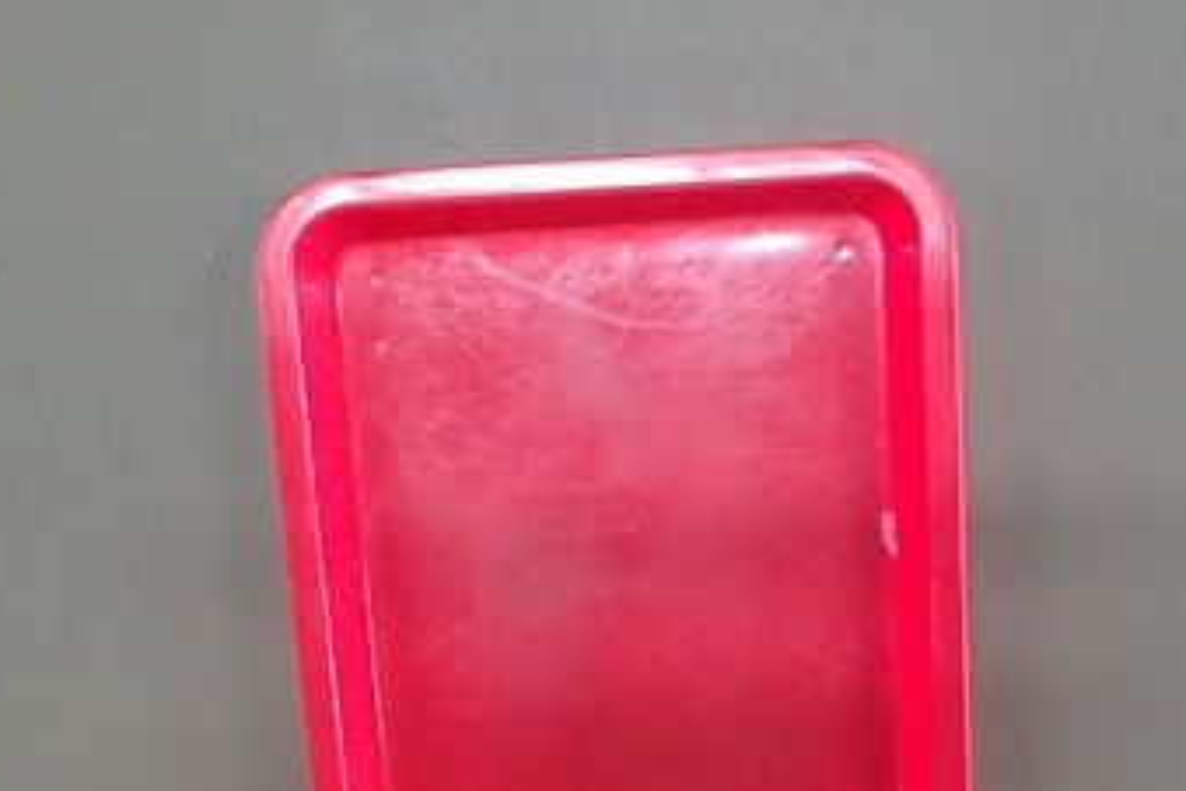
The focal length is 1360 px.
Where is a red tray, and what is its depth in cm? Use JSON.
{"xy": [620, 411], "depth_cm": 55.1}
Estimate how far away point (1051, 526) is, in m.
0.559
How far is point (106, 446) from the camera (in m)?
0.554
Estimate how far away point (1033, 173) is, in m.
0.535
